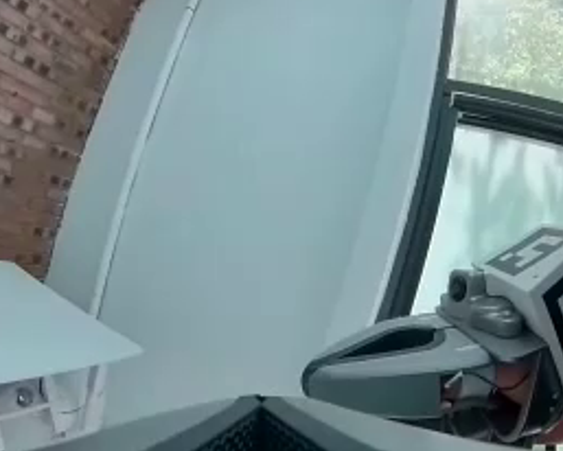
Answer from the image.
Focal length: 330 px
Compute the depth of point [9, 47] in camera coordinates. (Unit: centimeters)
Looks like 94.9 centimeters.
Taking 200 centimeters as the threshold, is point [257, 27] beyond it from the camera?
no
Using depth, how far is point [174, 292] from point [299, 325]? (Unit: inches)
Just about 17.5 inches.
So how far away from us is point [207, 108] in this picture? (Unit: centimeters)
It's 115.0 centimeters away.
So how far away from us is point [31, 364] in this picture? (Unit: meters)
Roughly 0.528 meters.
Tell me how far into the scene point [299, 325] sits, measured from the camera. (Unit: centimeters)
Depth: 90.3 centimeters.
